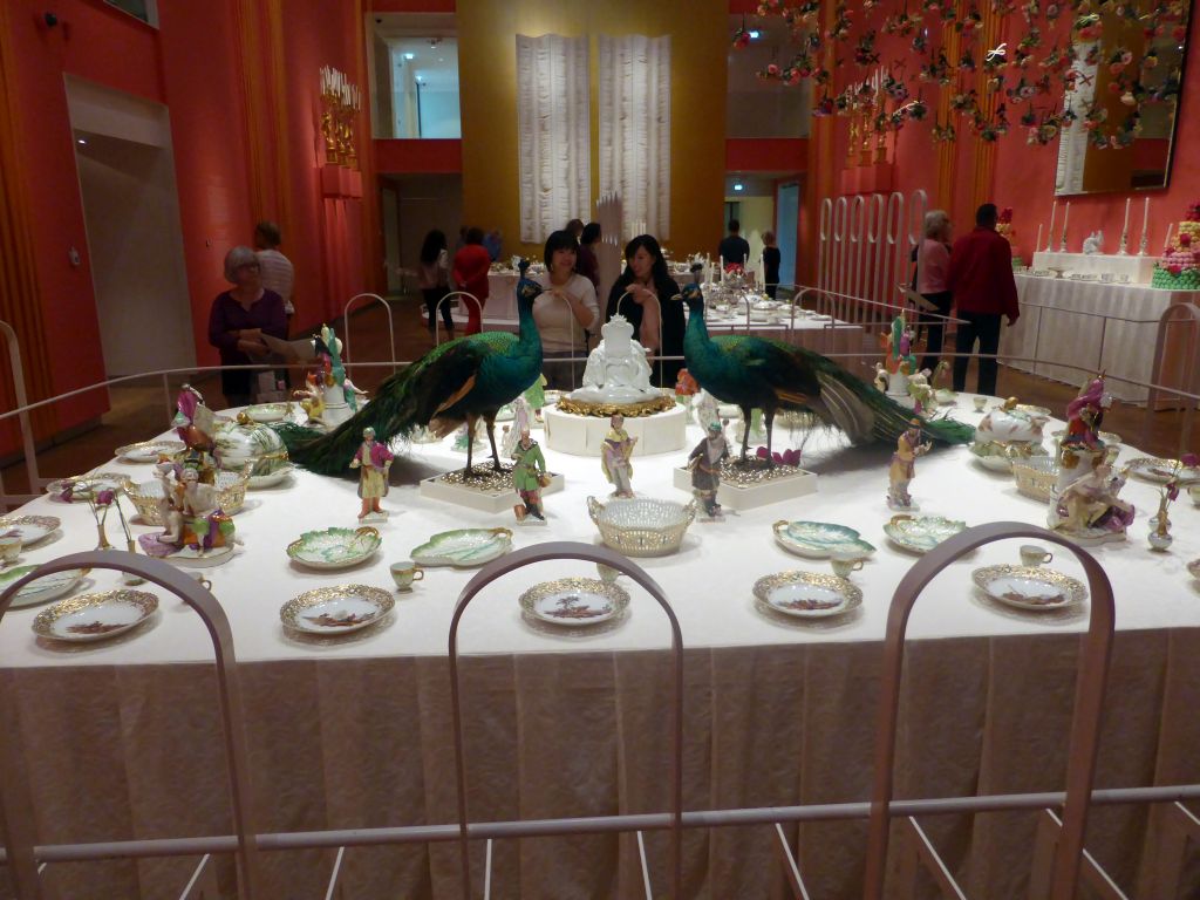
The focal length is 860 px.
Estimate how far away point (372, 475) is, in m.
2.45
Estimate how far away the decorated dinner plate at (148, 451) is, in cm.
314.6
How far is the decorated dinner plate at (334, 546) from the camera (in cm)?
216.4
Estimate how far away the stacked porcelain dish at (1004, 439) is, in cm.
290.8
